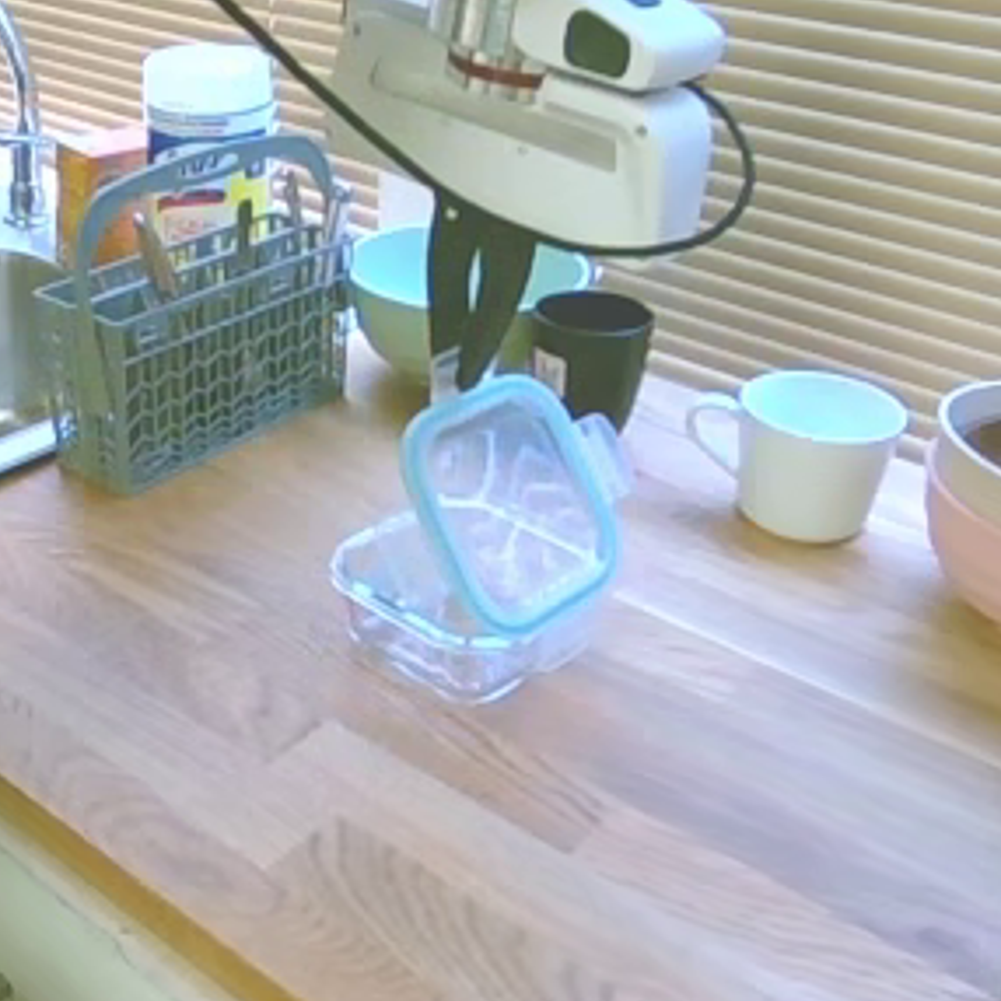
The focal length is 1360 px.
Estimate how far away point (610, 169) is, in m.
0.584
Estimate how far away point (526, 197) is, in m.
0.619
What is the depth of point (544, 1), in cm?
55.7
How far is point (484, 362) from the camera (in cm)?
69.2
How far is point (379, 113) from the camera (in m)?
0.663
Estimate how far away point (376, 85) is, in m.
0.659
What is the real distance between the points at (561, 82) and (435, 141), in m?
0.085
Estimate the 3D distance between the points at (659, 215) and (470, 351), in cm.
13.7
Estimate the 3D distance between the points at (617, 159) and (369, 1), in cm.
15.2
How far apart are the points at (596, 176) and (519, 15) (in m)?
0.076
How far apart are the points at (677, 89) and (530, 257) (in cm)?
11.6
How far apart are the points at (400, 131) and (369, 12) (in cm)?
5.7
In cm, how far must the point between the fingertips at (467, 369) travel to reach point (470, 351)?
2.1
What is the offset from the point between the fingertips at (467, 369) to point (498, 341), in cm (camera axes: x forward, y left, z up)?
-1.4, -1.4, 1.3
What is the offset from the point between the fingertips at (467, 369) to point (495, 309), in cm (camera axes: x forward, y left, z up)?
-3.8, -0.9, 2.6
